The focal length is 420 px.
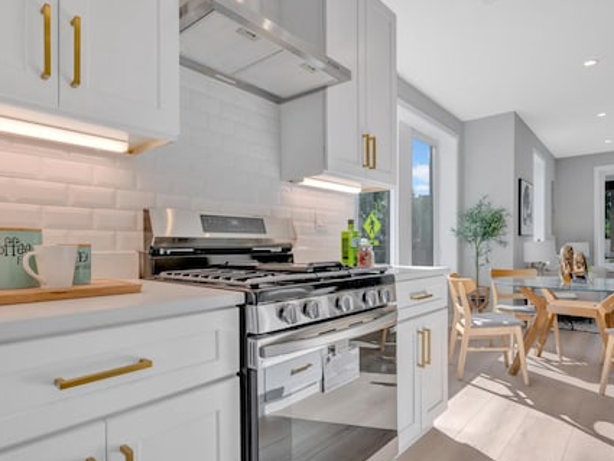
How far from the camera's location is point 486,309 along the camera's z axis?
5.11 meters

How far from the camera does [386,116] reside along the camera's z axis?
2.54 meters

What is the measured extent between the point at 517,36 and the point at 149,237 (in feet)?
10.9

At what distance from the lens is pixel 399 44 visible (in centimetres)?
356

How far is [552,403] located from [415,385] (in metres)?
1.26

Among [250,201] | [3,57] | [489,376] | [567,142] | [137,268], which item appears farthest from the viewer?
[567,142]

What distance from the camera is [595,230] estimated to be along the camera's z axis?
7906 millimetres

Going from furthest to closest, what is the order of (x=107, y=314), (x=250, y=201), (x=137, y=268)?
(x=250, y=201), (x=137, y=268), (x=107, y=314)

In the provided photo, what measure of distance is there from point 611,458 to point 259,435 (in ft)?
6.23

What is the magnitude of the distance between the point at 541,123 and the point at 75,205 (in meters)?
6.23

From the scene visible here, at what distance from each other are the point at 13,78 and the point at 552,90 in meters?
5.11

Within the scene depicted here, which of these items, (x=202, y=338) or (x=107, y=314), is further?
(x=202, y=338)

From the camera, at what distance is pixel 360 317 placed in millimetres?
1564

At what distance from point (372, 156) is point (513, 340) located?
201cm

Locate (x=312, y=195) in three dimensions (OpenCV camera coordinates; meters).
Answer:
(0.03, -0.20, 2.53)

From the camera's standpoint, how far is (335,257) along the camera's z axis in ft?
8.88

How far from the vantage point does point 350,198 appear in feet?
9.30

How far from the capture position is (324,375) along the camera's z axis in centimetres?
137

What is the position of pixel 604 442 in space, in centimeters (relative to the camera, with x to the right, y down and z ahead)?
(155, 111, 217)

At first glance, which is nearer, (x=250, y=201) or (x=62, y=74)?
(x=62, y=74)

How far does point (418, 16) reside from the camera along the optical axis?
3131 mm

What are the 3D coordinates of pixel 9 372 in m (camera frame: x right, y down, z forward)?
(-0.53, 0.25, 0.74)

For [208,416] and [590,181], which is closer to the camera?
[208,416]
